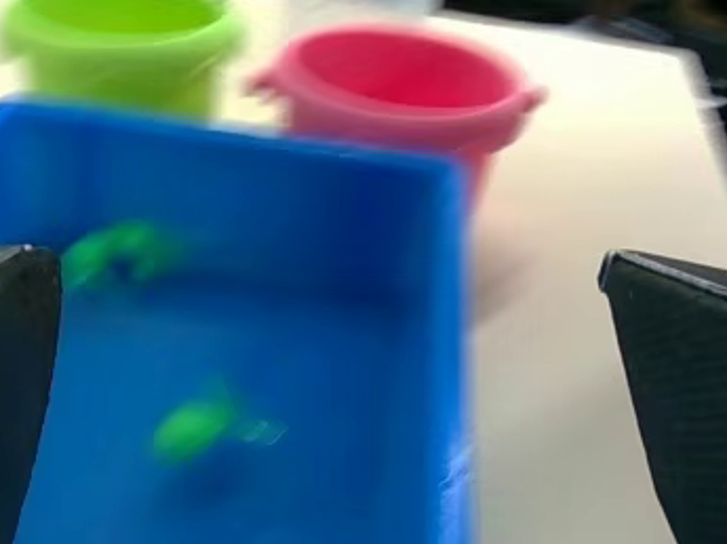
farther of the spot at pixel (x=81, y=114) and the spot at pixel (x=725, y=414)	the spot at pixel (x=81, y=114)
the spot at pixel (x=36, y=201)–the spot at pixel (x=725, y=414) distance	0.304 m
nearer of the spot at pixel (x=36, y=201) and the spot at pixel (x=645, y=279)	the spot at pixel (x=645, y=279)
